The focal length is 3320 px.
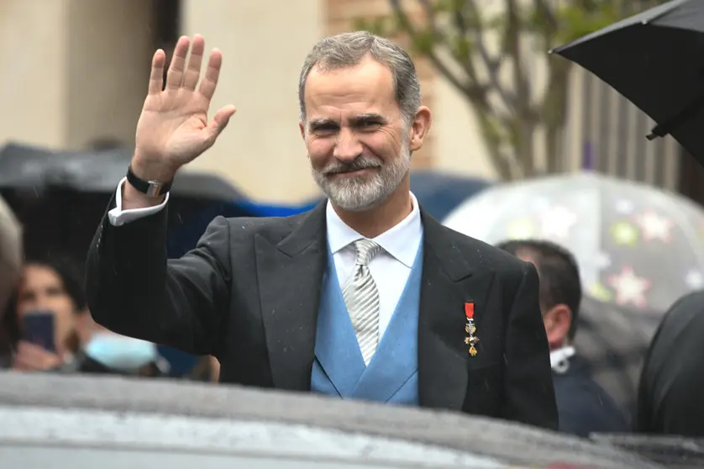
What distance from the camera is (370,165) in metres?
7.74

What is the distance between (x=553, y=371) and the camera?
1126 cm

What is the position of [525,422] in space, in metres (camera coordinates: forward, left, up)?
(7.69, -0.40, -0.44)

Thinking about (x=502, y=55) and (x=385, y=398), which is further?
(x=502, y=55)

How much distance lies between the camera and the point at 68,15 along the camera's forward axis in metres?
39.7

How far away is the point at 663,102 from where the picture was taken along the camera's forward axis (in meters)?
9.97

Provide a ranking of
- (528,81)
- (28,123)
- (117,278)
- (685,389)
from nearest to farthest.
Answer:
(117,278)
(685,389)
(528,81)
(28,123)

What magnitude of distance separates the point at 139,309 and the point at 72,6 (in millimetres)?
32717

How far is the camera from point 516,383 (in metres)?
7.80

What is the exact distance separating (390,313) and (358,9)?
26058 millimetres

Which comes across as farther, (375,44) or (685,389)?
(685,389)

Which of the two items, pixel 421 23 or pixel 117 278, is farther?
pixel 421 23

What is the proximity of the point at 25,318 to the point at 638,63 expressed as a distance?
5.80 metres

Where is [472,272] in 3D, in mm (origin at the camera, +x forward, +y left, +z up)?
(8016, -291, -92)

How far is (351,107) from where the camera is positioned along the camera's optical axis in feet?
25.2

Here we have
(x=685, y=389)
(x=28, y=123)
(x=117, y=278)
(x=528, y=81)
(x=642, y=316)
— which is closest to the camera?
(x=117, y=278)

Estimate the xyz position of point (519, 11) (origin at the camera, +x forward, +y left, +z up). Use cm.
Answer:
(2505, -127, 168)

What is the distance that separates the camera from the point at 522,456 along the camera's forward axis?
5.19 meters

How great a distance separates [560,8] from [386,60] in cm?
1613

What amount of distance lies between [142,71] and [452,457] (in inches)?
1462

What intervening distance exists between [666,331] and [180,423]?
19.5 feet

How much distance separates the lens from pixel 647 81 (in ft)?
32.3

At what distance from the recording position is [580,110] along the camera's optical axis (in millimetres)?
30859
